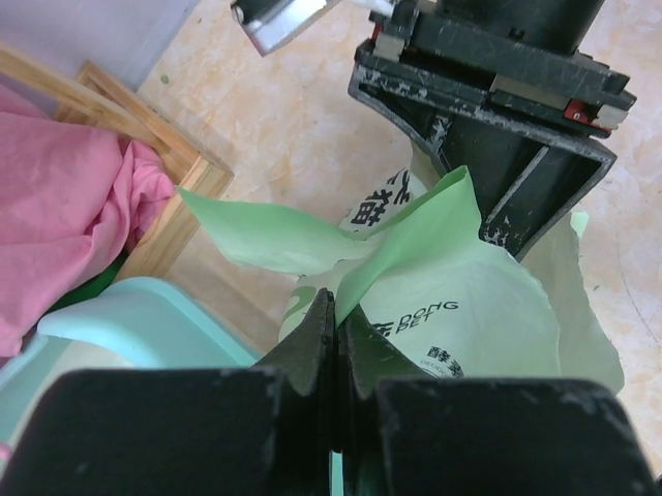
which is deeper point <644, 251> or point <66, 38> It would be point <66, 38>.
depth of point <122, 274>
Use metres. Depth: 0.447 m.
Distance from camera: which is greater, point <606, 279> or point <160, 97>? Point <160, 97>, it's more distant.
